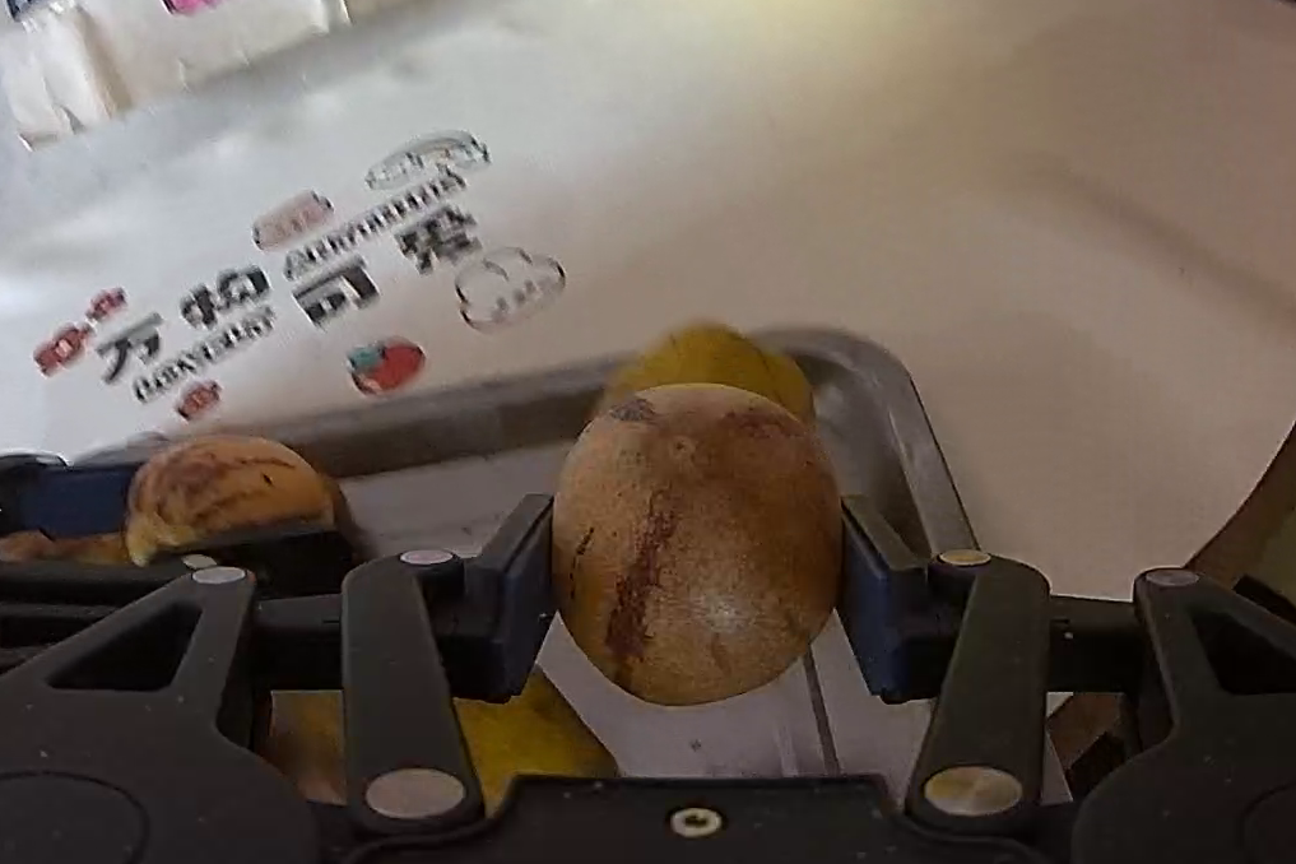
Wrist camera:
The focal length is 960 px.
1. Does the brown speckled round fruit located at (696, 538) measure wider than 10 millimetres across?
yes
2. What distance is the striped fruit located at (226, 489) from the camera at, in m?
It's about 0.196 metres away.
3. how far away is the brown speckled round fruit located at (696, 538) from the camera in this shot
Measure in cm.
11.3 centimetres.
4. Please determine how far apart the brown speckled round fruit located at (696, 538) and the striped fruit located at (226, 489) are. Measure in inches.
Roughly 5.4 inches in a straight line.
